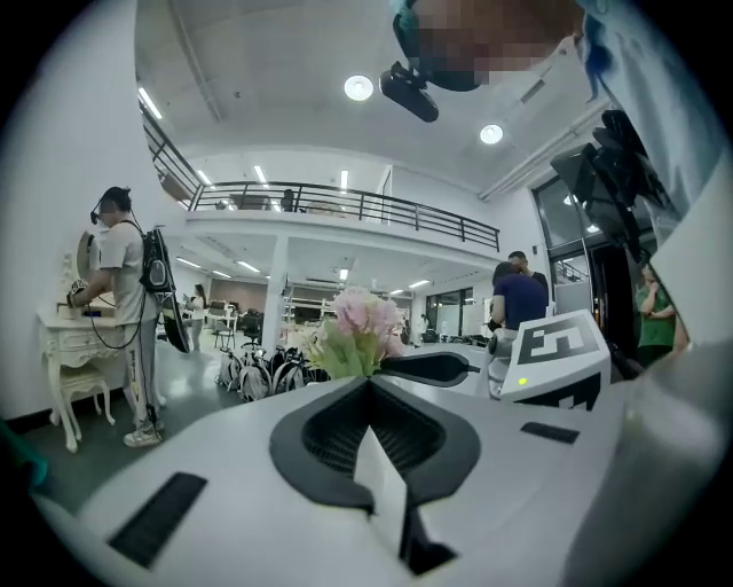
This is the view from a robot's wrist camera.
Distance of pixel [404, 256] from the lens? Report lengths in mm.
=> 3464 mm
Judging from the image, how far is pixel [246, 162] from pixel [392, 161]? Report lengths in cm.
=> 453.7 cm
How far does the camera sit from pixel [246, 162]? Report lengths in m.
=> 4.038 m
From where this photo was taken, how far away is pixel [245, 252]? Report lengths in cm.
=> 418.4 cm
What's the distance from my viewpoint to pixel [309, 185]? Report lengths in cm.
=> 316.4 cm
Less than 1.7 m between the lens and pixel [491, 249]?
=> no
